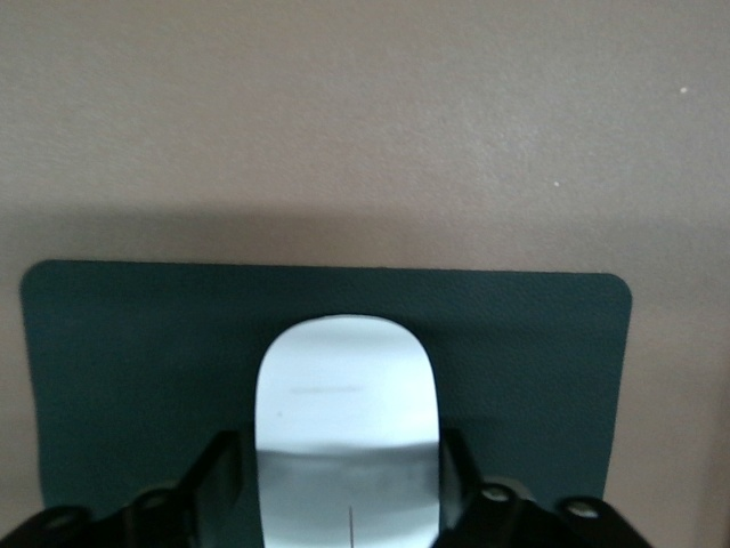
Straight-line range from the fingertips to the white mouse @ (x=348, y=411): 0.032 metres.
